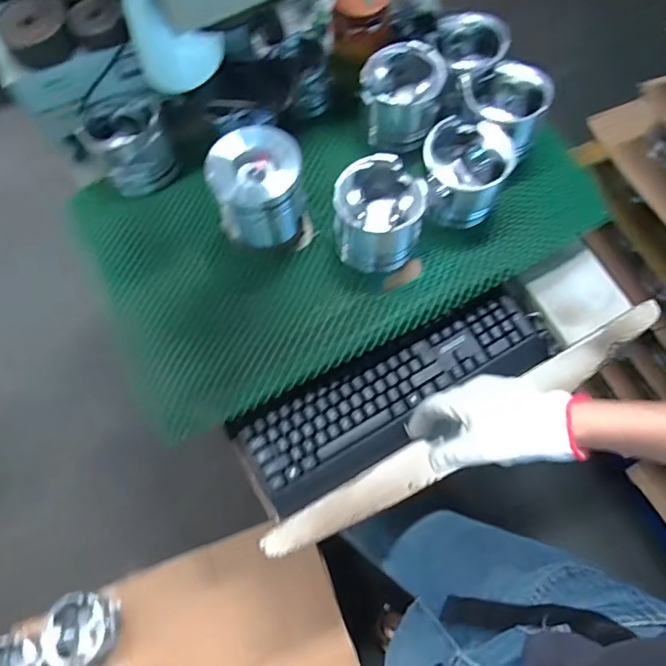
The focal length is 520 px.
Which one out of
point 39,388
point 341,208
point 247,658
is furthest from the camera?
point 39,388

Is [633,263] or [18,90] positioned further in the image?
[633,263]

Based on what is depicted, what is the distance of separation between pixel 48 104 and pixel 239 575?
0.89 meters

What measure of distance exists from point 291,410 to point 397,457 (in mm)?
156

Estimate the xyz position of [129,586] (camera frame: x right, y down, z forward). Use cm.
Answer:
(-41.3, 51.3, 104.4)

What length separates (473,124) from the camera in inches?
26.71

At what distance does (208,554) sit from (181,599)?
97 mm

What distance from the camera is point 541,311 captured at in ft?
2.49

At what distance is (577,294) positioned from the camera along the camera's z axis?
0.76m

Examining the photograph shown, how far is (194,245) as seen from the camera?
28.29 inches

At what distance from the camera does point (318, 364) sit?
64.7cm

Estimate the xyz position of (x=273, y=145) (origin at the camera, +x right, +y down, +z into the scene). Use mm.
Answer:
(-71, -222, 609)

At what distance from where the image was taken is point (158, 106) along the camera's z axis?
722mm

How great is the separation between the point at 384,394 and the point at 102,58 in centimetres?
59.3

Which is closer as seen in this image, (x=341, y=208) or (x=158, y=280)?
(x=341, y=208)

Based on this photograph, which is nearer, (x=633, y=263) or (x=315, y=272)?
(x=315, y=272)

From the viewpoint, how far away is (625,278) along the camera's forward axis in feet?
3.50

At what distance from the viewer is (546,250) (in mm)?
715

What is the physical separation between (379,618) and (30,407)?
1074mm

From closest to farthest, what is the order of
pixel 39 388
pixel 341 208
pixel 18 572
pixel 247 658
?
pixel 341 208, pixel 247 658, pixel 18 572, pixel 39 388

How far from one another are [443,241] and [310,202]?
0.20 metres

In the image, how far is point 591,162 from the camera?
983 millimetres

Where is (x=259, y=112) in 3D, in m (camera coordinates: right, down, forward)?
(-0.107, -0.321, 0.751)
